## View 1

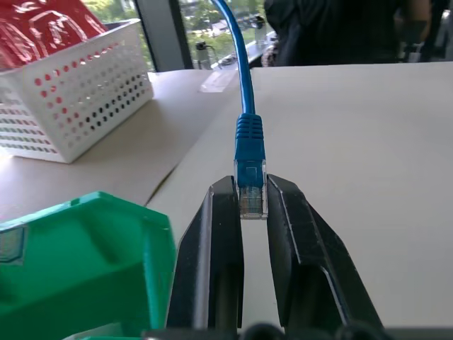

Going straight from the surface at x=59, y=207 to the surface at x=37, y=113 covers 8.9 inches.
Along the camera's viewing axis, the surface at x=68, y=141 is 15.0 inches out.
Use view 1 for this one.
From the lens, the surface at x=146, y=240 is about 7.8 inches away.
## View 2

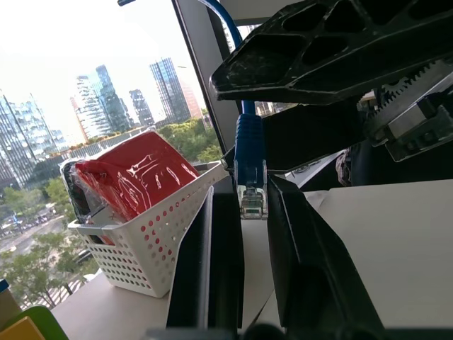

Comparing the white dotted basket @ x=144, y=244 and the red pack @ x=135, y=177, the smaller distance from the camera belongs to the white dotted basket.
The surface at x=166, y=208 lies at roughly 17.9 inches from the camera.
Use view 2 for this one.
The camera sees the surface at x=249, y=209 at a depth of 3.7 inches.
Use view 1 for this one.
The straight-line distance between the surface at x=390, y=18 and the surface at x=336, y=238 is 42.2 inches.
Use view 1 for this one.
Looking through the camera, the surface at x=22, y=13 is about 15.8 inches away.
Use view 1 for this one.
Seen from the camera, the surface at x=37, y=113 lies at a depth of 13.7 inches.
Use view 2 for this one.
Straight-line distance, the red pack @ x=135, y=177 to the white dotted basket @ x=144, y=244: 5.7 inches.
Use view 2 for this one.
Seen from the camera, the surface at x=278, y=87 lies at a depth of 2.9 inches.
